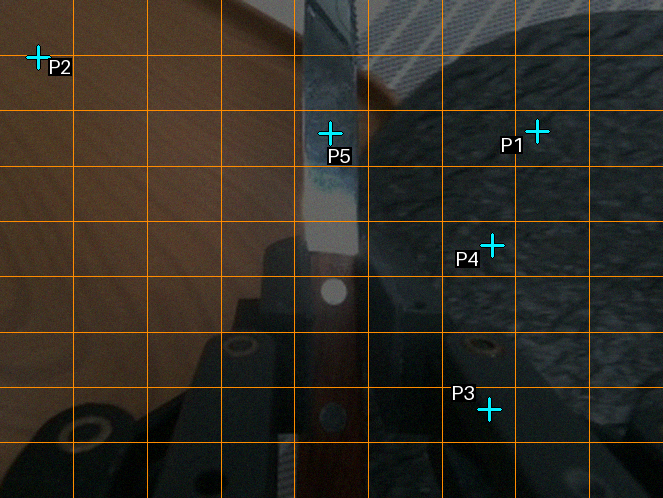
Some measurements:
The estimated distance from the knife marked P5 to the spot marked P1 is 0.092 metres.
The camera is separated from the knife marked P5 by 0.098 metres.
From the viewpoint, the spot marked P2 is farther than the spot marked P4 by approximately 0.032 metres.
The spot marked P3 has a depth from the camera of 0.057 metres.
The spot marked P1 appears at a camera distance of 0.157 metres.
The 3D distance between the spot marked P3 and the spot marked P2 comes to 0.214 metres.
